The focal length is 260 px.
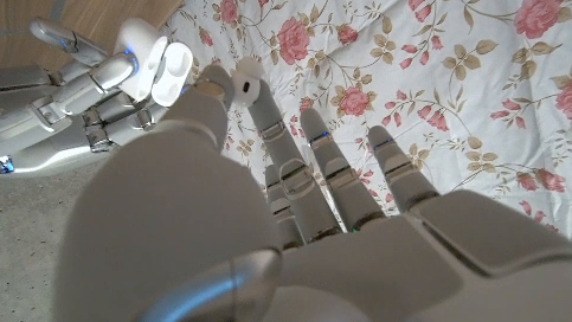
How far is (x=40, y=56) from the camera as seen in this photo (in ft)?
2.091

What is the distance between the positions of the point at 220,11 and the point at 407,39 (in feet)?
1.471

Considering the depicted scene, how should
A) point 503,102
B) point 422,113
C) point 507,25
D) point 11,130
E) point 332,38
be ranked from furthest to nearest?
point 332,38, point 422,113, point 503,102, point 507,25, point 11,130

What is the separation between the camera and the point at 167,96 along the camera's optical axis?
0.244 meters

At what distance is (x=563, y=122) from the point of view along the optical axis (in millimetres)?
358

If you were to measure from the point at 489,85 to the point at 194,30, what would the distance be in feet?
2.224

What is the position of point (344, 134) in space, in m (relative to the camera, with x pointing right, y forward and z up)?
(0.127, 0.574, 0.053)

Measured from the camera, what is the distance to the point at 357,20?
1.579 ft

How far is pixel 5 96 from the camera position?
0.746ft

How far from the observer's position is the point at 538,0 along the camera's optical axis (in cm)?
33.2

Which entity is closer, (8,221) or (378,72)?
(378,72)

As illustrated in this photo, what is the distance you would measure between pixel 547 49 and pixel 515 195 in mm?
212

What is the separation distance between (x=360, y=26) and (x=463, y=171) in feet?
0.996

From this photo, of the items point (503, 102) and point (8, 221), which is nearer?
point (503, 102)

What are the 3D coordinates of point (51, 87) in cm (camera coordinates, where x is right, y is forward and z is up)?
(-21.1, 24.4, 6.1)

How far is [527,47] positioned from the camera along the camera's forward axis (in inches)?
13.85

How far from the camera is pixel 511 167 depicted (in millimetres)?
421

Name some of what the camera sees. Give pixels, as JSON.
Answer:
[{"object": "airpod", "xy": [245, 83]}]
